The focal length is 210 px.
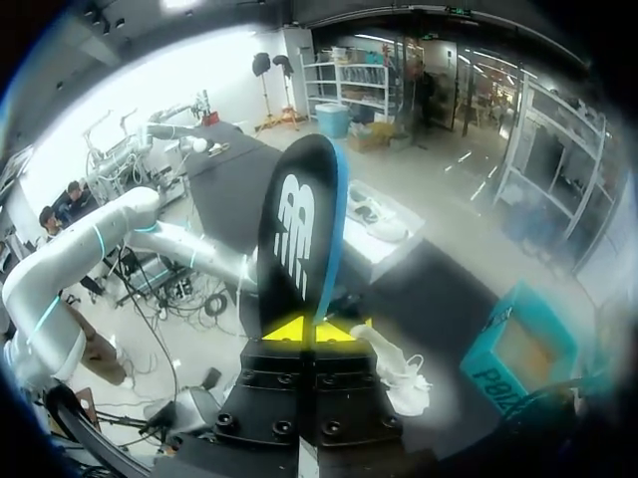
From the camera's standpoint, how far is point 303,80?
3.865 meters

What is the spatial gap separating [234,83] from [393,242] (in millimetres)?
4446

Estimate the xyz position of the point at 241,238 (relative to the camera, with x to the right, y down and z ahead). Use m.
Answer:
(-0.288, -0.012, 0.829)

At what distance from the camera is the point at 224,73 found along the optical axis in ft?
9.435

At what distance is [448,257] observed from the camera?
650 millimetres

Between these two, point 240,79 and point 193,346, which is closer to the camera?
point 193,346

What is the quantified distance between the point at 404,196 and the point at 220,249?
215.8 cm

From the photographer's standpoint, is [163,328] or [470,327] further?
[163,328]

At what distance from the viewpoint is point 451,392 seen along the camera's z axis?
353 mm

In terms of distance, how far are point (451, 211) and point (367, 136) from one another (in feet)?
5.486

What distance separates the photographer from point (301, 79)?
3835 mm

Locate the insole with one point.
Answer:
(299, 229)

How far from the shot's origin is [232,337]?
1.286m

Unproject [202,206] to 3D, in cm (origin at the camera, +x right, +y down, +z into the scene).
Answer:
(-60.6, -19.3, 104.6)

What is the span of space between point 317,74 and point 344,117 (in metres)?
1.851

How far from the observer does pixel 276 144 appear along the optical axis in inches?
139.93

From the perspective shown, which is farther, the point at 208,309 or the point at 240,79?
the point at 240,79

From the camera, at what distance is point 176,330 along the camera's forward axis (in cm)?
131.4
